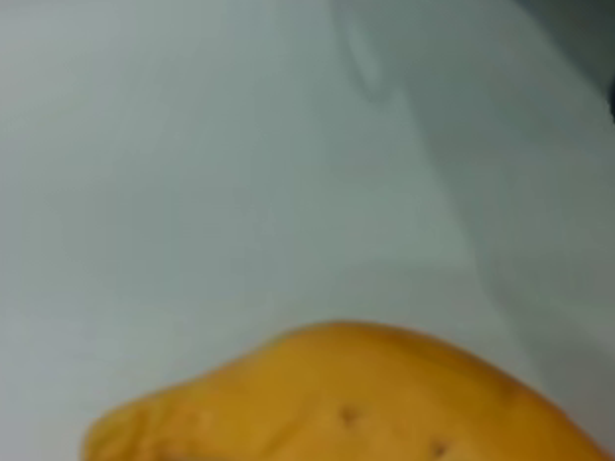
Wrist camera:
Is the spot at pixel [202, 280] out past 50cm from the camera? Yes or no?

No.

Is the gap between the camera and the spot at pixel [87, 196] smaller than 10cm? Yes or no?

No.

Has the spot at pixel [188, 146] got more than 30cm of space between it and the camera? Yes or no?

No.

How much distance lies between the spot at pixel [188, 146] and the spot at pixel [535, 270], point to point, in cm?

8.0cm.

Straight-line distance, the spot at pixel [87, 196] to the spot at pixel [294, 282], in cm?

4.7cm.

